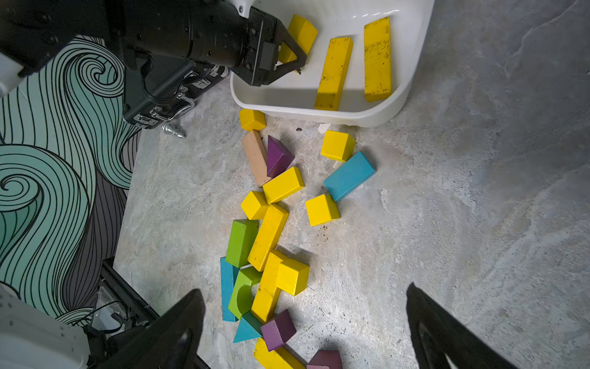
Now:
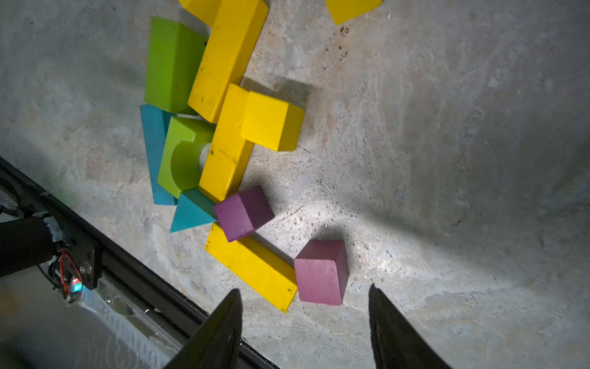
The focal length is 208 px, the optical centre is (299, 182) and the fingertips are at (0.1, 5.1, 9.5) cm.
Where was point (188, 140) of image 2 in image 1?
[247, 284]
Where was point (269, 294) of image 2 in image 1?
out of view
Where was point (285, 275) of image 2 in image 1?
out of view
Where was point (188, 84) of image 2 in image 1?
[248, 250]
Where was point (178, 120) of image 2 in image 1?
[242, 272]
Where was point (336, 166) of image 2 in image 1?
[329, 300]
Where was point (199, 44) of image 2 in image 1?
[255, 228]
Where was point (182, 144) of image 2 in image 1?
[243, 286]
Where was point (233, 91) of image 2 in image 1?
[271, 256]
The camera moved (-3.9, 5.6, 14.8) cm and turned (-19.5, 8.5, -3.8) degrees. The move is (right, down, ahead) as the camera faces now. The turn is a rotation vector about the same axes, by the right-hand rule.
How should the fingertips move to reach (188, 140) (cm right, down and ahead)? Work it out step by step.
Match in image 1: (247, 284)
Lens distortion: small, but non-square pixels can throw off triangulation
Depth ~ 16.2 cm
Right of the camera ~ -8.7 cm
Down from the camera ~ -3.0 cm
From the fingertips = (right, down, depth) - fingertips = (-8.7, -3.0, 16.2) - (0.1, 5.1, 9.5) = (-8.8, -8.1, 6.7) cm
Would closing now pinch that exact spot? no
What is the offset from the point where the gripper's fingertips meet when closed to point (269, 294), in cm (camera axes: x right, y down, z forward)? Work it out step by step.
Match in image 1: out of view, so can't triangulate
Depth ~ 17.3 cm
Right of the camera ~ -2.6 cm
Down from the camera ~ 8.7 cm
From the fingertips = (right, down, depth) - fingertips = (-2.6, 8.7, 17.3) - (0.1, 5.1, 9.5) = (-2.7, 3.6, 7.8) cm
Would closing now pinch that exact spot? no
